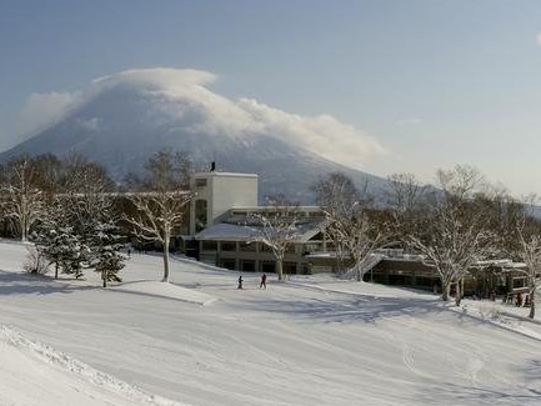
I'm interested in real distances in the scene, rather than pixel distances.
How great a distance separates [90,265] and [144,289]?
443 centimetres

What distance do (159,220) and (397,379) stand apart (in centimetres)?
2681

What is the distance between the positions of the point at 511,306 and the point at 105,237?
3392 centimetres

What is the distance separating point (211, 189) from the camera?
3140 inches

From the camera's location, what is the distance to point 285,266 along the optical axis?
70.1 metres

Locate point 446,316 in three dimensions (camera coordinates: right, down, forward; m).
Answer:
(10.26, 6.96, 39.23)

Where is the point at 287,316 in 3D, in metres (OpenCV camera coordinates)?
(0.79, 6.48, 34.93)

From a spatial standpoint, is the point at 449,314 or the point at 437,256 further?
the point at 437,256

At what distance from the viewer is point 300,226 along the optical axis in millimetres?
70782

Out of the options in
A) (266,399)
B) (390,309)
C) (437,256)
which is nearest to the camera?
(266,399)

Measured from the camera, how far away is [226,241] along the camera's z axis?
7000 cm

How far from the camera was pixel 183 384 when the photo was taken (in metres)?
19.5

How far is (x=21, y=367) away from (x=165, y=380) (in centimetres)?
945

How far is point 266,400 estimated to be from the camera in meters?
19.4

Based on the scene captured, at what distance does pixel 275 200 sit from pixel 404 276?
1762cm

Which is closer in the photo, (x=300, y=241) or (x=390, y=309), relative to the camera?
(x=390, y=309)

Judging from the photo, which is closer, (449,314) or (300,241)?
(449,314)

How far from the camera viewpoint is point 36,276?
39.6m

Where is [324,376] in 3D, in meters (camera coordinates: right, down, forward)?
(1.95, 6.86, 24.48)

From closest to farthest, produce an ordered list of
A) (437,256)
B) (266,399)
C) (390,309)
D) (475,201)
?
1. (266,399)
2. (390,309)
3. (437,256)
4. (475,201)

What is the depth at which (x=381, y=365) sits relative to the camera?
91.0 feet

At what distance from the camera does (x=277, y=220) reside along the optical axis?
55.6 m

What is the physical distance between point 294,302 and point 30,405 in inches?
1249
